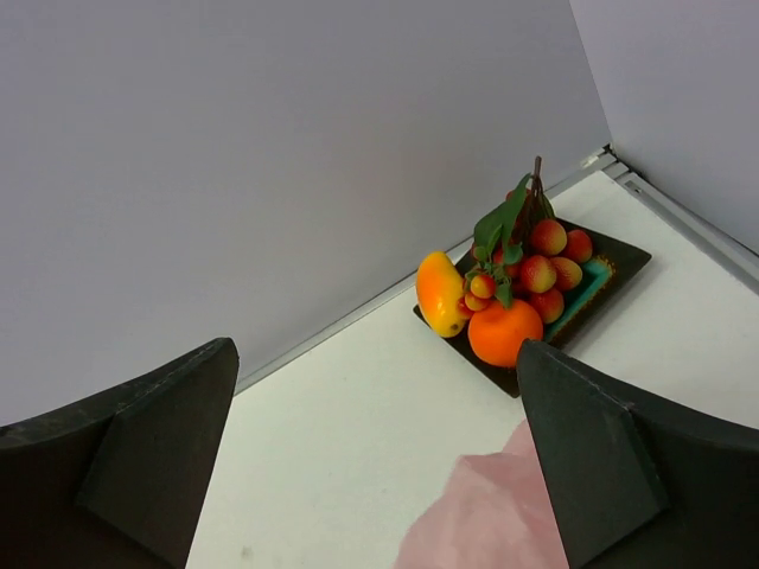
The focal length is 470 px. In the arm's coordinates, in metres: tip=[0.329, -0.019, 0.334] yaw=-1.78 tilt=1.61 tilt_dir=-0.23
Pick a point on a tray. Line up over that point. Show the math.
Tray: pixel (623, 255)
Where the gripper would land: (617, 566)
Error right in the picture ≈ 0.100 m
Error up in the picture ≈ 0.272 m
Picture right, in the arm's axes = (cos(yaw), sin(yaw)) = (cos(-1.78), sin(-1.78)) = (-0.208, -0.978)
Picture up, in the arm's axes = (-sin(yaw), cos(yaw)) = (0.978, -0.208)
Move = error right * picture right + error up * picture up = 0.100 * (-0.208, -0.978) + 0.272 * (0.978, -0.208) = (0.245, -0.154) m
Target = tip + move = (0.329, -0.019) + (0.245, -0.154) = (0.574, -0.173) m
Distance to move = sqrt(0.245^2 + (-0.154)^2) = 0.289 m
Lined up to begin with (within 0.02 m)? 0.289 >= 0.02, so no
